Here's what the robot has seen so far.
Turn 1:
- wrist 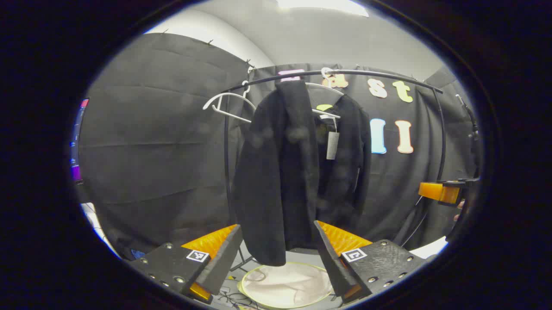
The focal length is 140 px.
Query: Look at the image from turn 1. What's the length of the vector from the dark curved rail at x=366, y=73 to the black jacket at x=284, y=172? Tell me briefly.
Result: Looks like 466mm.
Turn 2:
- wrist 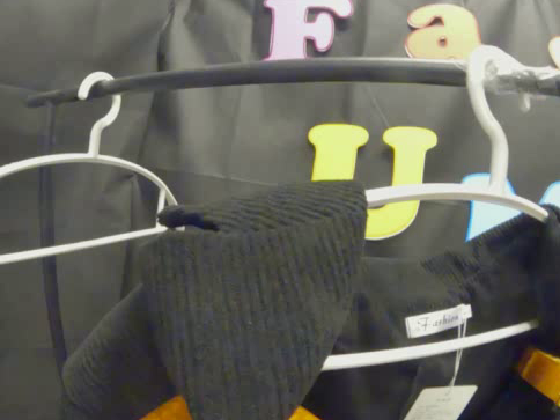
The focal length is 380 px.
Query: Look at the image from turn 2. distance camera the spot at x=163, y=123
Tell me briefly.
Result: Close to 1026mm.
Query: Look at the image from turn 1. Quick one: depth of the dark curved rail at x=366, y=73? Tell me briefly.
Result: 304mm from the camera.
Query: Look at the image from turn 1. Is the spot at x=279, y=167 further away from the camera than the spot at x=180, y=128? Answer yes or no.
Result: no
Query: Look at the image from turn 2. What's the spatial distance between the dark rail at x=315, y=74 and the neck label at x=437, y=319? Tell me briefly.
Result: 213mm or so.
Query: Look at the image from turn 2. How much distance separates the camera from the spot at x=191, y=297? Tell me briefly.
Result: 97mm from the camera.
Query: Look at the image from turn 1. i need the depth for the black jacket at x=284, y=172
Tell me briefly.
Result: Close to 330mm.
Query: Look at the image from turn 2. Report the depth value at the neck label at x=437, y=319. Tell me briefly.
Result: Depth: 234mm.
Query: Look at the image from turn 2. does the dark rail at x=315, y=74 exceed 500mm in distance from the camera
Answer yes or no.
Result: no
